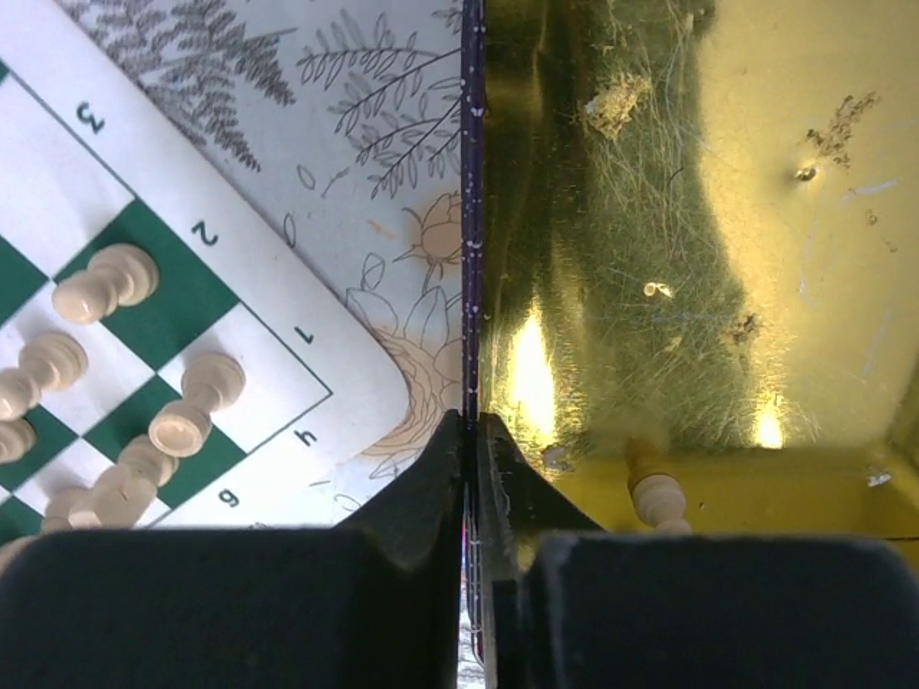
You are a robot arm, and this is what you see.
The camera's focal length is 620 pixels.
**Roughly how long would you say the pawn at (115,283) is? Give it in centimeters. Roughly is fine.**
3

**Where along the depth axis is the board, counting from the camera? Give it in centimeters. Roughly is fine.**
16

